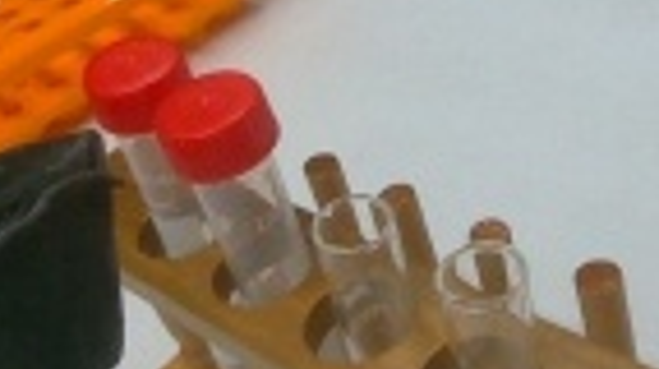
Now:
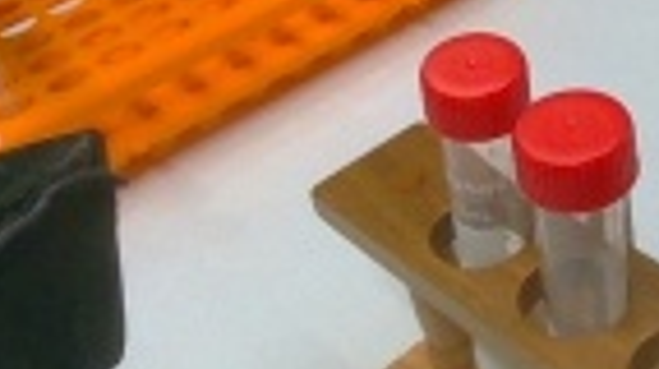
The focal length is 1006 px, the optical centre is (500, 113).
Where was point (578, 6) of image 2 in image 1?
[347, 18]
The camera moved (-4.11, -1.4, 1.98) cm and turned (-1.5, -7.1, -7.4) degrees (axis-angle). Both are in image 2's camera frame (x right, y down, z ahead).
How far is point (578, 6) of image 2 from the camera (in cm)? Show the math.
Same point in image 1: (347, 18)
Lens distortion: small
Without the rotation = (347, 18) rotated by (1.5, 7.1, 7.4) degrees = (487, -18)
Shift in x = 487 - 578 = -91 px
Pixels from centre = 487 - 500 = -13 px
Depth = (focal length * move right - pixels from centre * move ahead) / shift = (1006 * (-4.11) - (-13) * 1.98) / (-91) = (-4134.66 - (-25.74)) / (-91) = -4108.92 / (-91) = 45.2 cm
